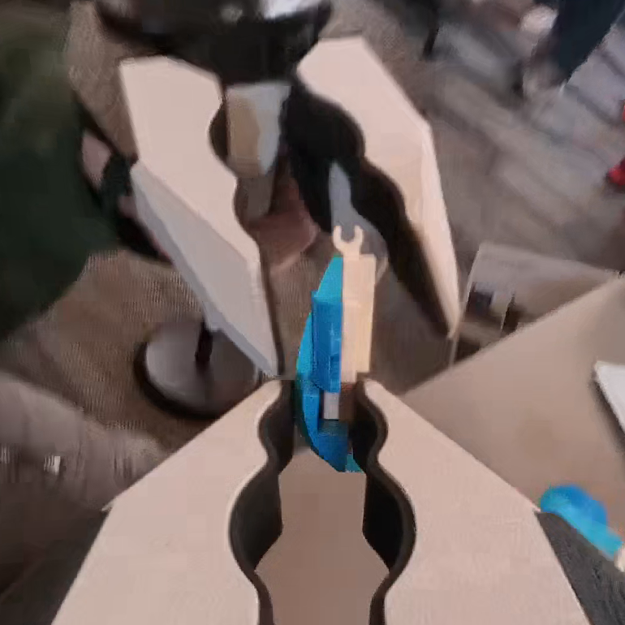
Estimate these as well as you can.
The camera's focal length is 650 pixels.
Looking at this photo, would you say the surface at (178, 282) is nearer to the camera than the surface at (175, 155)? Write 1 for yes and 0 for no. -> 0
Is the surface at (247, 414) farther from the camera than the surface at (489, 355), or is it the other way around? -> surface at (489, 355)
What's the camera's distance to the surface at (95, 620) (meters)? -> 0.073
Depth estimate for the surface at (623, 168), please. (in meters) -> 2.545
